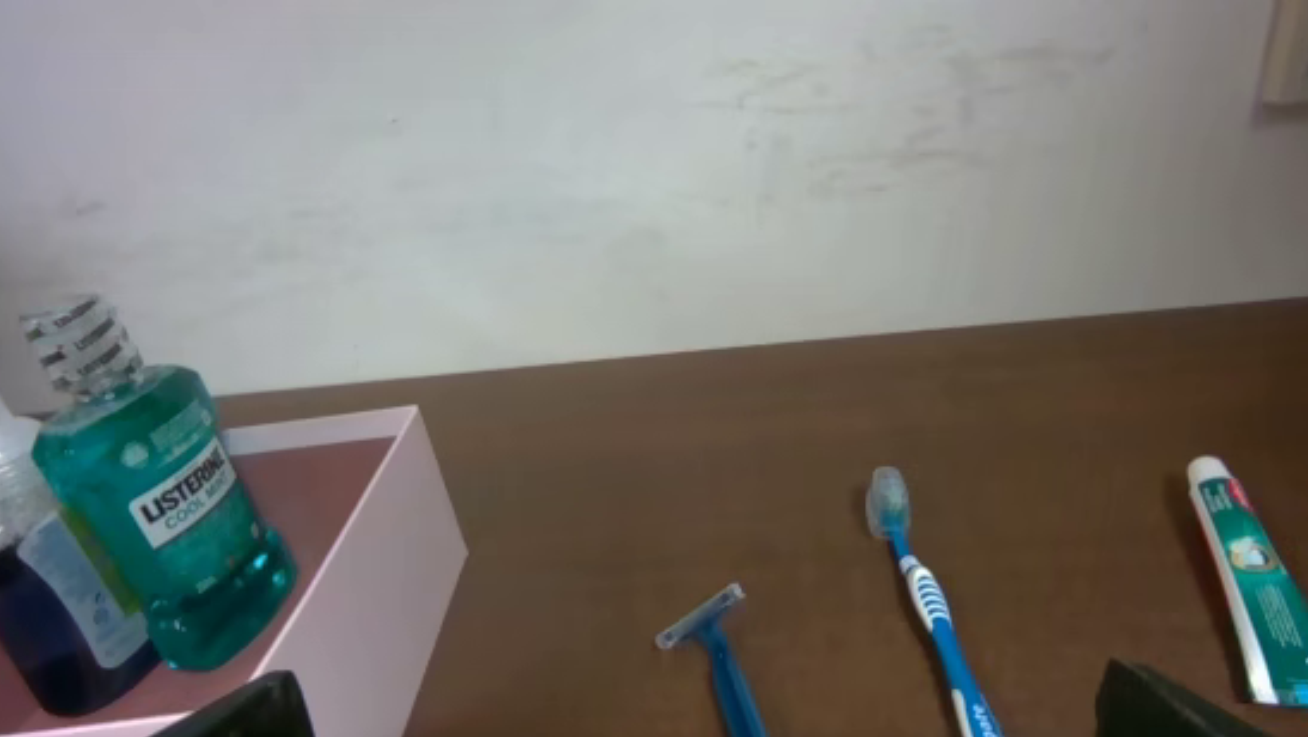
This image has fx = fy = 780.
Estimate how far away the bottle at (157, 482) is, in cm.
35.0
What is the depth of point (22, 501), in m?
0.324
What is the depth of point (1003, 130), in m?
0.540
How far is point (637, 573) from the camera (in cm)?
39.4
